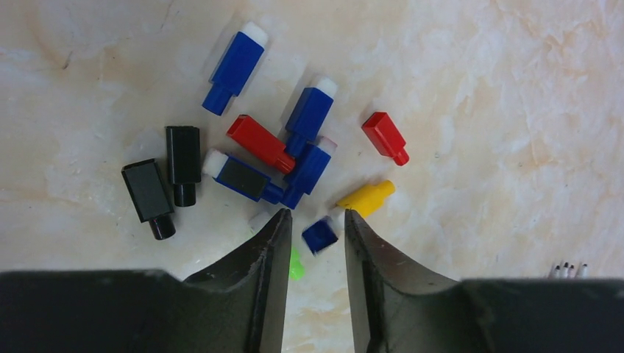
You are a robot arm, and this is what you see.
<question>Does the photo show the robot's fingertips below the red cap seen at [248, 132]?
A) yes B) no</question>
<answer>A</answer>
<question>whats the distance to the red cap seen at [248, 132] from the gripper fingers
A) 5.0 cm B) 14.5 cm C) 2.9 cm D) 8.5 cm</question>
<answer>A</answer>
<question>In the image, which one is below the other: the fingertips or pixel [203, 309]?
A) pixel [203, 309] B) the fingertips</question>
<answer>A</answer>
